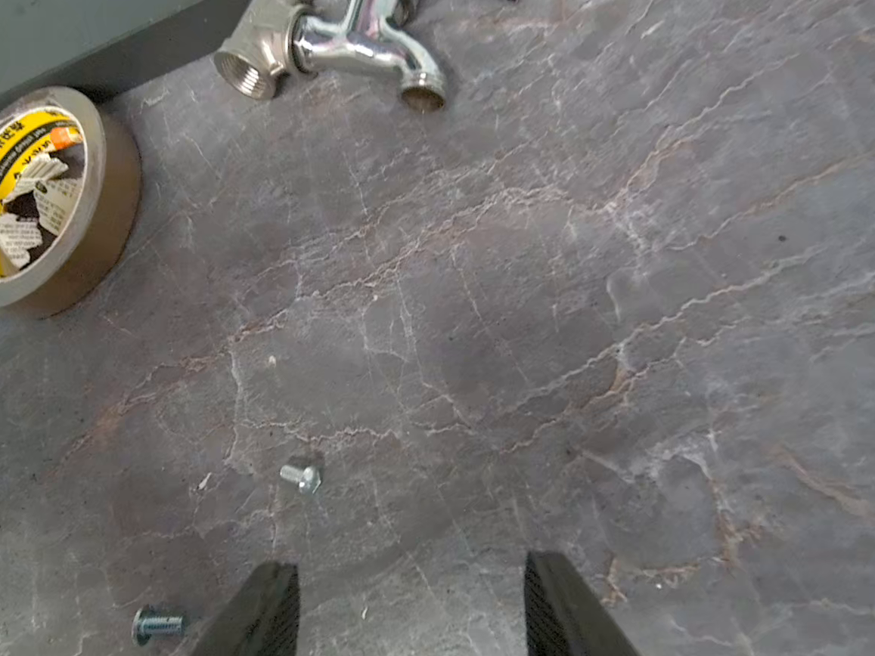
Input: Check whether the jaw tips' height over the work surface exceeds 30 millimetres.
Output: yes
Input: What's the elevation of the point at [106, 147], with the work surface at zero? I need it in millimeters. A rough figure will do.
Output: 18
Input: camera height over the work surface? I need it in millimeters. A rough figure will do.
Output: 165
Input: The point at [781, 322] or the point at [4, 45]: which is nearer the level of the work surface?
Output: point at [781, 322]
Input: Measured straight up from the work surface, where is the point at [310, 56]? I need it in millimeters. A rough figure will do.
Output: 17
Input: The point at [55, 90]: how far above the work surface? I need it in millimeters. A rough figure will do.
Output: 21
